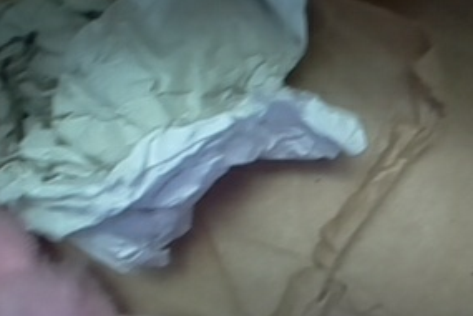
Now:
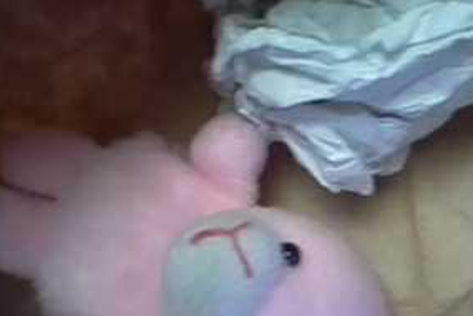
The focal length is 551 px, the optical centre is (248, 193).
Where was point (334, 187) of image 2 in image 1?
[135, 270]
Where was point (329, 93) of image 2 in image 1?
[94, 221]
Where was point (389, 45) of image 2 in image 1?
[129, 178]
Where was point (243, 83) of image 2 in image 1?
[19, 212]
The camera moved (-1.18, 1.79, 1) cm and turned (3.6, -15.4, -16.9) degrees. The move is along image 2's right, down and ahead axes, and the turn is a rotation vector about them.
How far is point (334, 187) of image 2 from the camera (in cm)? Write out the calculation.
In image 1: (135, 270)
Lens distortion: small
Corrected for the turn = (135, 270) rotated by (-3.6, 15.4, 16.9) degrees = (260, 289)
Disparity in y = 289 - 187 = 102 px
Pixels from centre = 289 - 193 = 96 px
Depth = (focal length * move down - pixels from centre * move ahead) / disparity = (551 * 1.79 - 96 * 1) / 102 = (986.29 - 96) / 102 = 890.29 / 102 = 8.7 cm
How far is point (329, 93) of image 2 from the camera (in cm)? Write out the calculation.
In image 1: (94, 221)
Lens distortion: small
Corrected for the turn = (94, 221) rotated by (-3.6, 15.4, 16.9) degrees = (237, 231)
Disparity in y = 231 - 93 = 138 px
Pixels from centre = 231 - 193 = 38 px
Depth = (focal length * move down - pixels from centre * move ahead) / disparity = (551 * 1.79 - 38 * 1) / 138 = (986.29 - 38) / 138 = 948.29 / 138 = 6.9 cm
